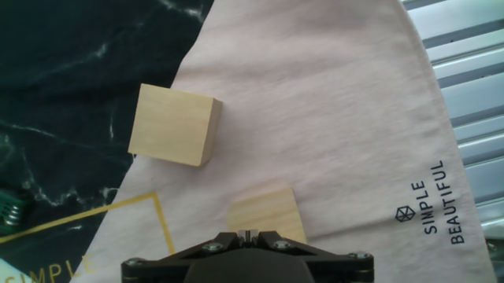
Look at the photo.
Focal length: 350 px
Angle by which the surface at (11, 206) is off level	13 degrees
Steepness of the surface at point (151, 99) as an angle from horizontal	1 degree
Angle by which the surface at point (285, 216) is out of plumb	80 degrees
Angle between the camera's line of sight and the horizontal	86 degrees
